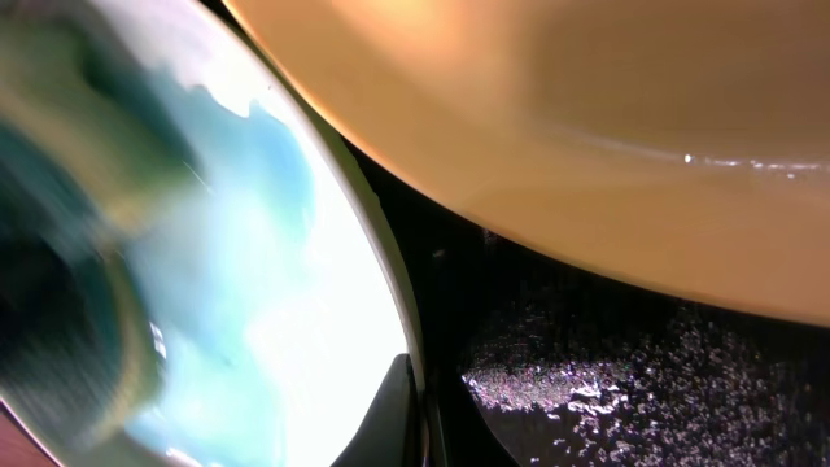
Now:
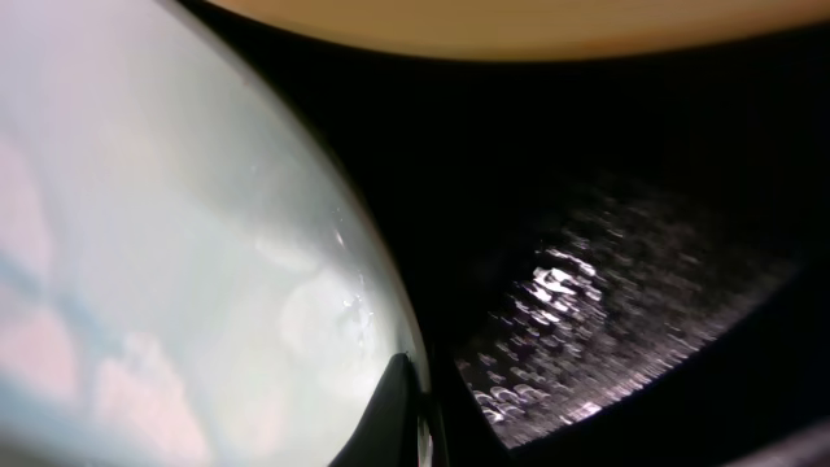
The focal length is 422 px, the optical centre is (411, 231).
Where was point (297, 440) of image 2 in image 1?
out of view
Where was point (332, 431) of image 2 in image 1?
out of view
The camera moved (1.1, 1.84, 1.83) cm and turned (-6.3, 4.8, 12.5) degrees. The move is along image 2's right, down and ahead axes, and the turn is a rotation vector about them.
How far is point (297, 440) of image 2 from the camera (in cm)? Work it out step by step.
In image 1: out of view, so can't triangulate
Estimated depth: about 12.5 cm
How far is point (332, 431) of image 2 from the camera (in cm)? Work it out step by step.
In image 1: out of view, so can't triangulate
Estimated depth: about 11.9 cm
